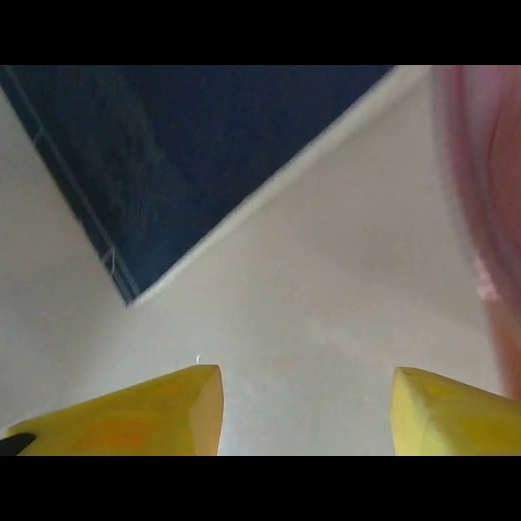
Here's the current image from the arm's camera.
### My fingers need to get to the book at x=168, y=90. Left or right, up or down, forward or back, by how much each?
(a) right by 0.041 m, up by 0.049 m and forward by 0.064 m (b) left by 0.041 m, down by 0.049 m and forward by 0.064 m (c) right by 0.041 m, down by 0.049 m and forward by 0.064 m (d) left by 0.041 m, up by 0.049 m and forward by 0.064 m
(d) left by 0.041 m, up by 0.049 m and forward by 0.064 m

